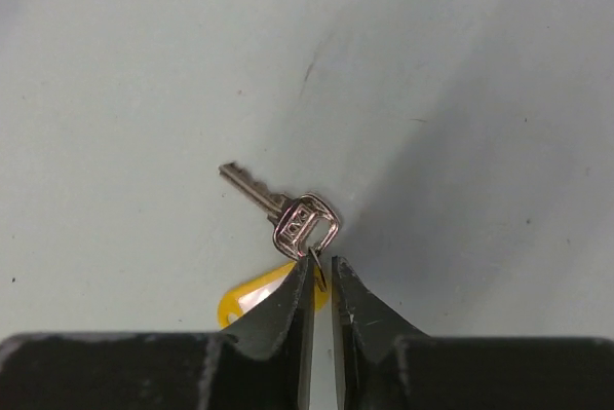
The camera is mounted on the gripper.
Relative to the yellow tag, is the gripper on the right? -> Yep.
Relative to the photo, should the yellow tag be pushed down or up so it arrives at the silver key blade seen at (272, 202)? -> Up.
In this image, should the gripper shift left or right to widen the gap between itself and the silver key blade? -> Right.
